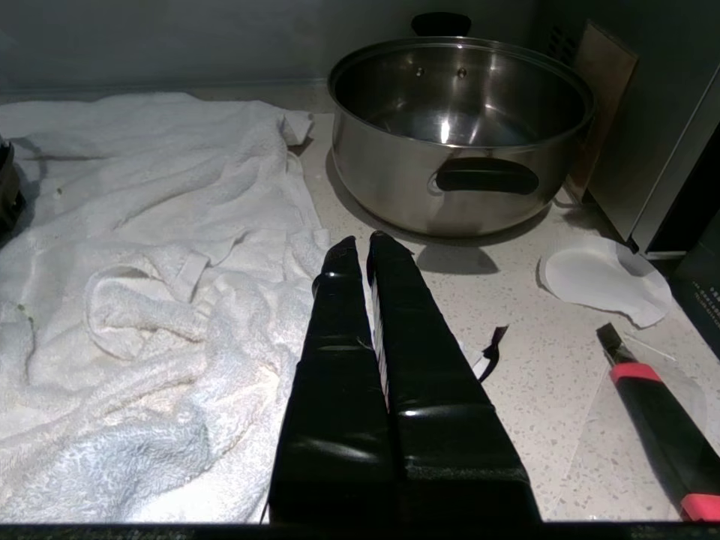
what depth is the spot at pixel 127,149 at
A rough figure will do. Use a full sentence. From the lens, the spot at pixel 127,149 is about 55 centimetres away.
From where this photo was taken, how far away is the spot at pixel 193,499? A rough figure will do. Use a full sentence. The spot at pixel 193,499 has a depth from the camera of 26 centimetres.
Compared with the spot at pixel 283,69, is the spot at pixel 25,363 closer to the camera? yes
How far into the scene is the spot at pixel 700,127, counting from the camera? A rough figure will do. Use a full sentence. The estimated depth of the spot at pixel 700,127 from the camera is 37 centimetres.
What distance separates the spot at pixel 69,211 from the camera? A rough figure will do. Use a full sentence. Seen from the camera, the spot at pixel 69,211 lies at a depth of 46 centimetres.
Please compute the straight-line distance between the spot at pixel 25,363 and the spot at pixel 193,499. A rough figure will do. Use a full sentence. The Euclidean distance from the spot at pixel 25,363 to the spot at pixel 193,499 measures 19 centimetres.
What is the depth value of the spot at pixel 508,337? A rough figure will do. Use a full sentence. The spot at pixel 508,337 appears at a camera distance of 40 centimetres.
